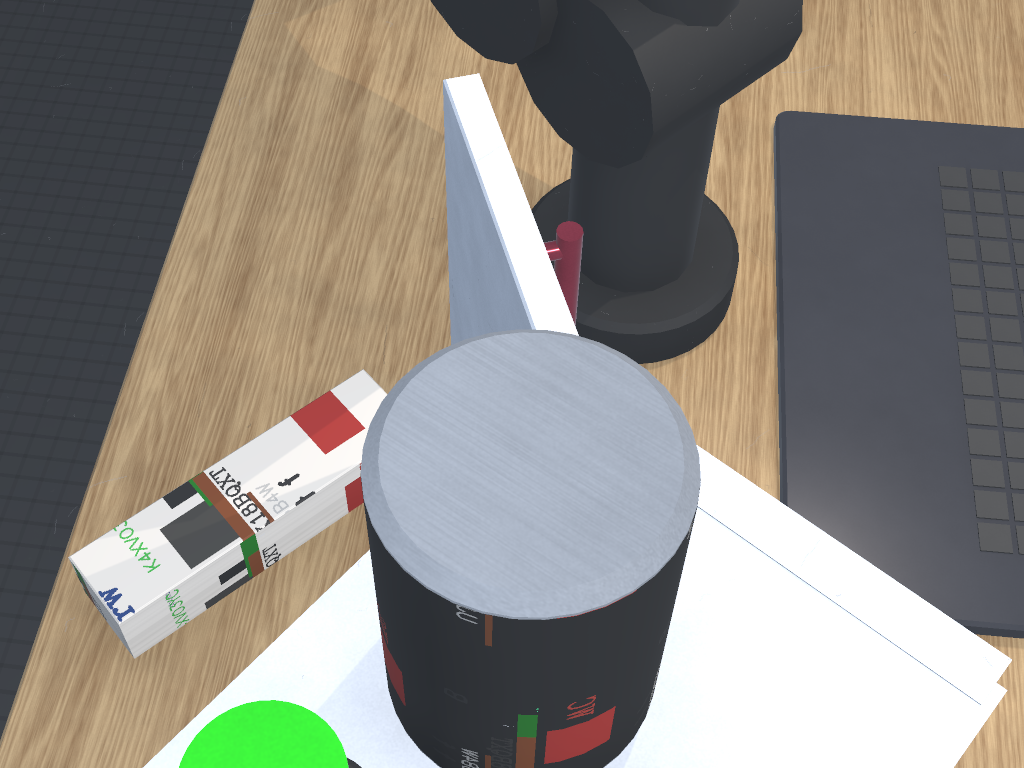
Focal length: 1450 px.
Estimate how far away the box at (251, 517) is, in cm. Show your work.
Physical span ≈ 5.6 cm
Endpoints: (216, 463), (279, 558)
Span in the image = √((279 - 216)² + (558 - 463)²) = 114 px
Distance = focal length · physical span / span in the image = 1450 · 5.6 / 114 = 71.2 cm
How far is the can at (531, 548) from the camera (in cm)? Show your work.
Physical span ≈ 6.8 cm
Endpoints: (370, 548), (687, 548)
Span in the image = 687 - 370 = 317 px
Distance = focal length · physical span / span in the image = 1450 · 6.8 / 317 = 31.1 cm
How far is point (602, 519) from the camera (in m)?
0.30
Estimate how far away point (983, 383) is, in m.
0.78
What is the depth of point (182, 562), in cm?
67.8
